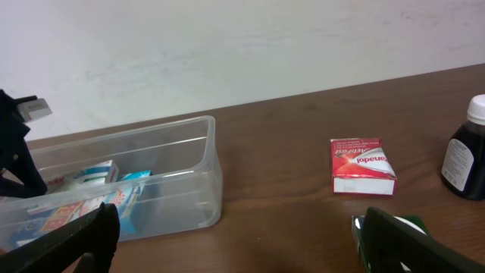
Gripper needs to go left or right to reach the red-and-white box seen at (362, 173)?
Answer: Right
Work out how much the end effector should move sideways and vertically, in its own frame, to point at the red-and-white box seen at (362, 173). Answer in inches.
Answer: Right: 5.7 in, down: 3.6 in
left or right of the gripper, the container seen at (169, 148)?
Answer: Left
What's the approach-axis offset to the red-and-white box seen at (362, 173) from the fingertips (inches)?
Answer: About 7.0 in
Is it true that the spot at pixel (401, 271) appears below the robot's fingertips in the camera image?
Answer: Yes
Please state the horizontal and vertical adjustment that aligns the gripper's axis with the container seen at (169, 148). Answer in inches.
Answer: Left: 4.2 in, down: 3.9 in
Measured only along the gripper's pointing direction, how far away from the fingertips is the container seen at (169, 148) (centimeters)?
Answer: About 25.3 cm
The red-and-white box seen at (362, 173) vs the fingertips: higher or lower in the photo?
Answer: Higher
